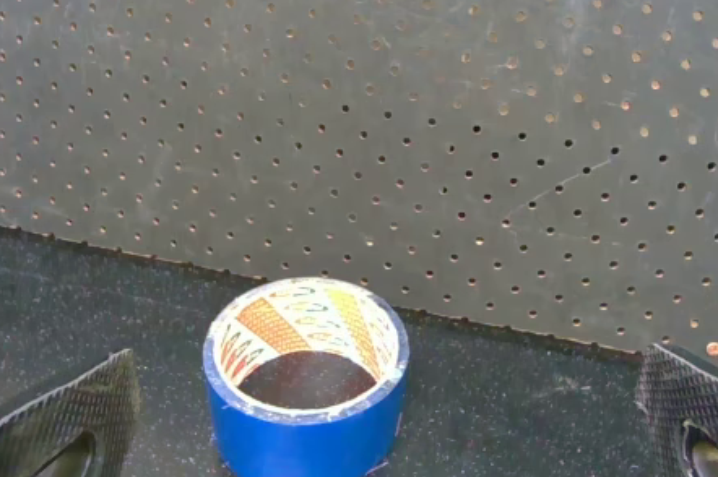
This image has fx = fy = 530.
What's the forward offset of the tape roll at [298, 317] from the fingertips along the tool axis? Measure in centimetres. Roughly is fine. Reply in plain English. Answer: I'd say 14 cm.
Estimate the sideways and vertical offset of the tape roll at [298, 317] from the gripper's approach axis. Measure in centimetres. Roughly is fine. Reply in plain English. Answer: The gripper should go 5 cm to the left and 12 cm down.
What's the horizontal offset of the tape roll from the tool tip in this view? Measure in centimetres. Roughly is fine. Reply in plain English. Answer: My estimate is 5 cm to the left.
